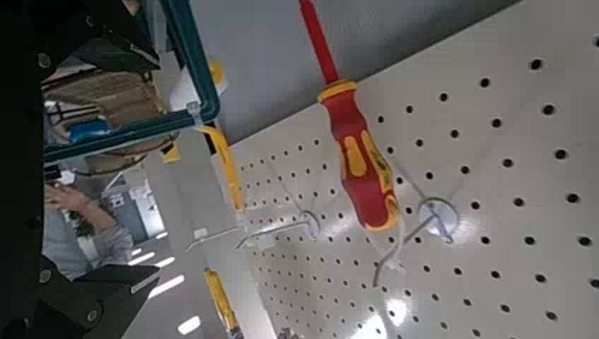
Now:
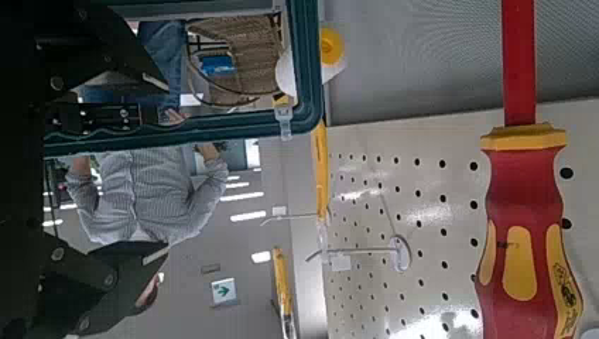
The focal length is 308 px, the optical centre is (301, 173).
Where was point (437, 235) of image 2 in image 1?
[329, 196]
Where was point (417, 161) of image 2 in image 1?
[300, 147]
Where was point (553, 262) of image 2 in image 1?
[369, 149]
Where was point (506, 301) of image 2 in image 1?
[355, 180]
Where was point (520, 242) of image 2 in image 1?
[351, 145]
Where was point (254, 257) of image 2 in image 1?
[182, 329]
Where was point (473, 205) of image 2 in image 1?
hidden
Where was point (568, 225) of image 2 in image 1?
[392, 150]
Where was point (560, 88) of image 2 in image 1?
[365, 73]
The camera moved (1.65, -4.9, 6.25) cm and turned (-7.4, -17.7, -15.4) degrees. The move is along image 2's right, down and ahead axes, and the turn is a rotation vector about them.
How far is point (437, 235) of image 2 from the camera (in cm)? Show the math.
In image 1: (329, 196)
Lens distortion: small
Corrected for the turn = (329, 196) rotated by (7.4, 17.7, 15.4) degrees = (427, 177)
Shift in y = 177 - 235 = -58 px
Pixels from centre = 177 - 173 = 4 px
Depth = (focal length × move down - pixels from centre × move ahead) / shift = (308 × (-4.9) - 4 × 6.25) / (-58) = (-1509.2 - 25) / (-58) = -1534.2 / (-58) = 26.5 cm
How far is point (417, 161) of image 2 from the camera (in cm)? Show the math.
In image 1: (300, 147)
Lens distortion: small
Corrected for the turn = (300, 147) rotated by (7.4, 17.7, 15.4) degrees = (411, 118)
Shift in y = 118 - 161 = -43 px
Pixels from centre = 118 - 173 = -55 px
Depth = (focal length × move down - pixels from centre × move ahead) / shift = (308 × (-4.9) - (-55) × 6.25) / (-43) = (-1509.2 - (-343.75)) / (-43) = -1165.45 / (-43) = 27.1 cm
